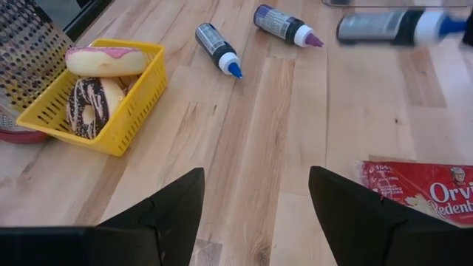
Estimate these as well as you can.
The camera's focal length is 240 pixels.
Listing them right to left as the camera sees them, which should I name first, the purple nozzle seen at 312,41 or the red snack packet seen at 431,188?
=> The red snack packet.
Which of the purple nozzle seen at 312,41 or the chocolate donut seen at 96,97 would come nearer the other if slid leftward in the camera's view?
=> The purple nozzle.
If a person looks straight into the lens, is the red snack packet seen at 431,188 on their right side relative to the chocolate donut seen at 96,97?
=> No.
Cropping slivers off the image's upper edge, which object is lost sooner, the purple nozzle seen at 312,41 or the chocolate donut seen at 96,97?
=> The purple nozzle.
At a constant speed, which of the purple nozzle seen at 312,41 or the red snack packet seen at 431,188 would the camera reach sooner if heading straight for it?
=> The red snack packet.
